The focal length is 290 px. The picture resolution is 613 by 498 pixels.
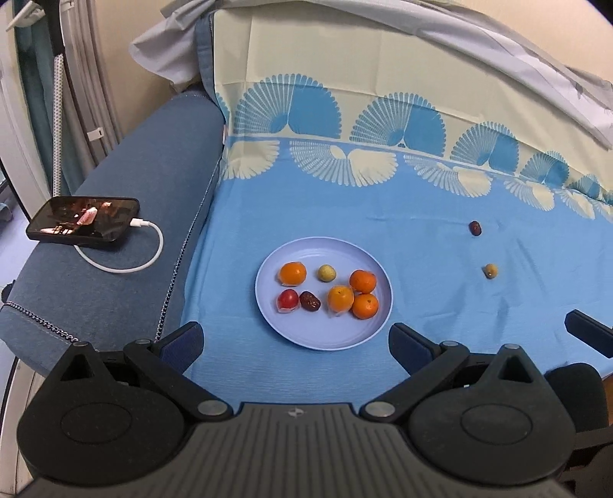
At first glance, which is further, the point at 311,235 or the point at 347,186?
the point at 347,186

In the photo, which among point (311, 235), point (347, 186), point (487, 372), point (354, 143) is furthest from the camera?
point (354, 143)

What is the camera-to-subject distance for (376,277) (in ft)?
1.418

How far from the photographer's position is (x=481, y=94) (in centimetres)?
57.4

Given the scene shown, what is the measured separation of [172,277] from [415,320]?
35.7 centimetres

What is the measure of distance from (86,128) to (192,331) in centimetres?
83.0

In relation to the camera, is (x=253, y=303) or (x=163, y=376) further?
(x=253, y=303)

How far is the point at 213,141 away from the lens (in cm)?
55.7

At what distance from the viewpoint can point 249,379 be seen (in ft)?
1.077

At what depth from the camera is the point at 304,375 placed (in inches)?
13.28

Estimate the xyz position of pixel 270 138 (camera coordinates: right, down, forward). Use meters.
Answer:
(-0.070, -0.290, 0.662)

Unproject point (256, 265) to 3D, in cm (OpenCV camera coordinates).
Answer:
(-6.7, 1.5, 45.2)

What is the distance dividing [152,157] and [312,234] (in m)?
0.309

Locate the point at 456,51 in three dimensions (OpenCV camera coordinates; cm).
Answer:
(40.7, -52.8, 50.8)

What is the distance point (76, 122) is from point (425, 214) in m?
0.950

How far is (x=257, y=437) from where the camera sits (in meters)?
0.051

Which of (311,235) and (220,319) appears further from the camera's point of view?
(311,235)

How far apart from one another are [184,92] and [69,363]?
0.752 meters

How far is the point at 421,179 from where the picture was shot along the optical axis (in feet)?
2.109

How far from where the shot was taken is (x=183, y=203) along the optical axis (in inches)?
16.58

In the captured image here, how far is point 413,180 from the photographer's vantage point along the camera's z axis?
637 millimetres

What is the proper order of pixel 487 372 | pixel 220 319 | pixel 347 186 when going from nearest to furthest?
pixel 487 372
pixel 220 319
pixel 347 186

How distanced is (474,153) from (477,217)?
0.868ft
